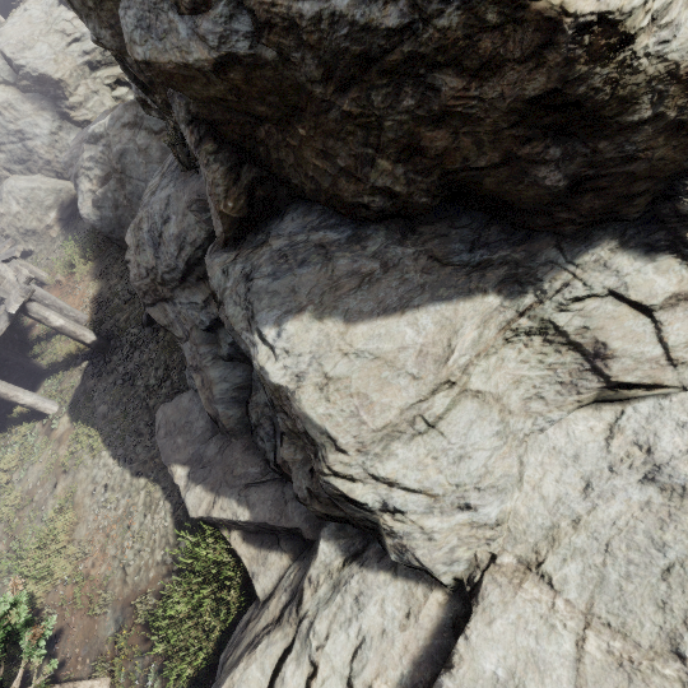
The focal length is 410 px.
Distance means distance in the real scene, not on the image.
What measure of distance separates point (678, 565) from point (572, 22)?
3.63m

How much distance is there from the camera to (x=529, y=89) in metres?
2.49

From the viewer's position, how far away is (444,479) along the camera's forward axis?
3652 millimetres

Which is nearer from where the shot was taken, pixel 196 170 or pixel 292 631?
pixel 292 631

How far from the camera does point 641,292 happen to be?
3.56 m

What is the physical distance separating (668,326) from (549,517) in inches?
76.4

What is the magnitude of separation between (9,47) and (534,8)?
73.2ft

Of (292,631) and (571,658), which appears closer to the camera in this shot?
(571,658)

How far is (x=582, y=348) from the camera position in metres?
3.70

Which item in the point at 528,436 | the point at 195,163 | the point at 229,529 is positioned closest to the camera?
the point at 528,436

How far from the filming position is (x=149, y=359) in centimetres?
1041

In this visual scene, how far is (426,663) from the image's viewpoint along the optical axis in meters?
3.44

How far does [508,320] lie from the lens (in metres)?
3.87

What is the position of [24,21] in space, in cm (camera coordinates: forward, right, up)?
(1714, -1286, 1297)

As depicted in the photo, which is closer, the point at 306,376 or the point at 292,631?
the point at 306,376

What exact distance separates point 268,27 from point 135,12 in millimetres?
1401

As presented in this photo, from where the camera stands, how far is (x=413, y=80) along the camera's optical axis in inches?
112

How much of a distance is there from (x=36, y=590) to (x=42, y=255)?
14843mm

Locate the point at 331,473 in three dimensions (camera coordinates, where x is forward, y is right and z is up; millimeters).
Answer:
(3793, -114, -1227)

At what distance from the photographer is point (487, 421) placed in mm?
3700

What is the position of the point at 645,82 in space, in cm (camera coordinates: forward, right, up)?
(245, 176, 152)

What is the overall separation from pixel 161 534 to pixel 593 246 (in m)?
8.12

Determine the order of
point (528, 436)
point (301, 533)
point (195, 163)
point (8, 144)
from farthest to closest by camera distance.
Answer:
point (8, 144)
point (195, 163)
point (301, 533)
point (528, 436)
